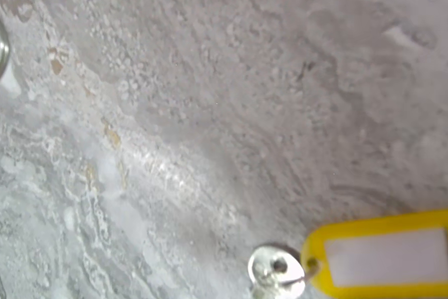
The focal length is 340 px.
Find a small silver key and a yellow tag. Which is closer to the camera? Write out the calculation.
Small silver key: at (276, 272), depth: about 11.1 cm
Yellow tag: at (429, 254), depth: about 8.8 cm
Compare the depths: 8.8 < 11.1
Closer: yellow tag
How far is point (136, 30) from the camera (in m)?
0.110
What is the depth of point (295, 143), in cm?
9.8
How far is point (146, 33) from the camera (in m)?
0.109
